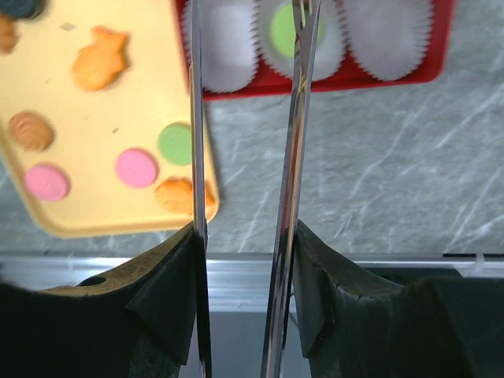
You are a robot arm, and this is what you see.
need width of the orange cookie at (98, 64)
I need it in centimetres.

4 cm

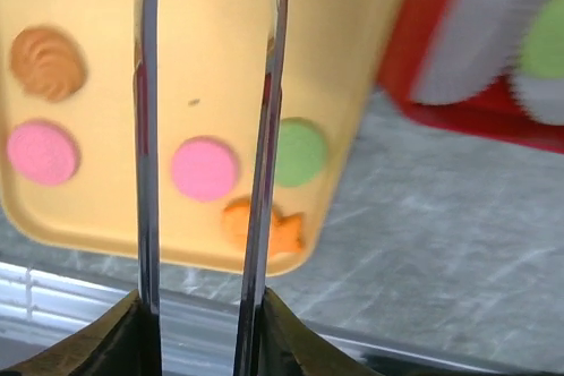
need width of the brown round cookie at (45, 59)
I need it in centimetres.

4 cm

